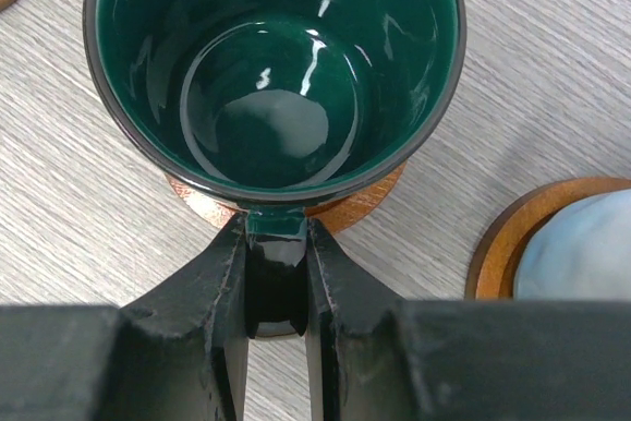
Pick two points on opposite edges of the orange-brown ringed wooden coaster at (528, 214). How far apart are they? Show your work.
Real size ≈ 7.1 cm
Opposite edges: (465, 289), (598, 177)
Size in pixels = √((598 - 465)² + (289 - 177)²) = 174 px
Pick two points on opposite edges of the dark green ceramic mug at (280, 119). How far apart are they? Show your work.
Real size ≈ 7.1 cm
Opposite edges: (116, 119), (439, 119)
Size in pixels = 439 - 116 = 323 px
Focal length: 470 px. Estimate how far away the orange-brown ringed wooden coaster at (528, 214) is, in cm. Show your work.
Distance = focal length · real size / size in pixels = 470 · 7.1 / 174 = 19.2 cm
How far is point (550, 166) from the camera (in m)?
0.202
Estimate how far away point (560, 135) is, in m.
0.203
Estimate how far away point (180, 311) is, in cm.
7.7
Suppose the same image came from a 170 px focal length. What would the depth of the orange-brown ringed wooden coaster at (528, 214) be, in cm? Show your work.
Distance = focal length · real size / size in pixels = 170 · 7.1 / 174 = 6.9 cm
